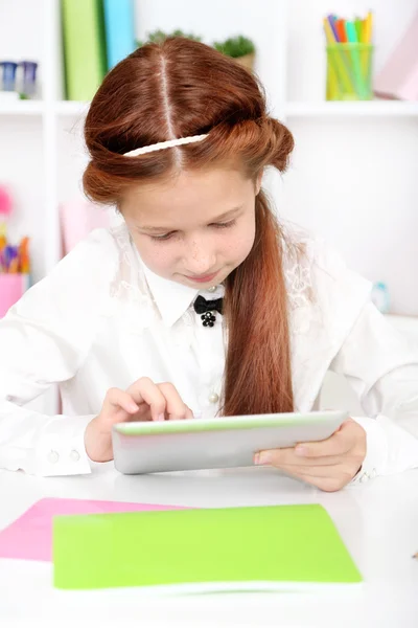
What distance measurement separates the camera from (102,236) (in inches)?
60.2

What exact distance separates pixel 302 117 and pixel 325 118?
0.07 m

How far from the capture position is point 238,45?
243 centimetres

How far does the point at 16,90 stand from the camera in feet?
8.25

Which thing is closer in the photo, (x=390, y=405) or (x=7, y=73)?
(x=390, y=405)

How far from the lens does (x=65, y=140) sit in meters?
2.46

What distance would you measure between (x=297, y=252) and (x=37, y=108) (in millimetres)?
1185

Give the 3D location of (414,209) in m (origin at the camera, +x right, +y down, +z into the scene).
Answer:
(0.62, -0.32, 2.62)

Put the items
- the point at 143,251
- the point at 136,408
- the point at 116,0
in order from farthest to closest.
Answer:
the point at 116,0 → the point at 143,251 → the point at 136,408

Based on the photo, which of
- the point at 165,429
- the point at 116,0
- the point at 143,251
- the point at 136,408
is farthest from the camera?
the point at 116,0

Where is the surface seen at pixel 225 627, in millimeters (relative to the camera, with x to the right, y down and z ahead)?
(13, 255, 700)

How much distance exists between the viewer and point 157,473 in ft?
3.78

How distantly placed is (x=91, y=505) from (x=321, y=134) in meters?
1.85

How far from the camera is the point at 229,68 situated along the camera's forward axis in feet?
4.03

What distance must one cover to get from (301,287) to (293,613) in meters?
0.85

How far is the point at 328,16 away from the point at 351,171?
1.53 ft

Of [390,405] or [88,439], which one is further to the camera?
[390,405]

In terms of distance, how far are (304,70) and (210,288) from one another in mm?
1368

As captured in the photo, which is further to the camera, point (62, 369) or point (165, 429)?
point (62, 369)

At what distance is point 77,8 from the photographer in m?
2.38

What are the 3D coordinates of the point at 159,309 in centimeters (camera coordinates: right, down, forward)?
(-9, -1, 147)

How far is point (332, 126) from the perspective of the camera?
8.57ft

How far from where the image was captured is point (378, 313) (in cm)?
150
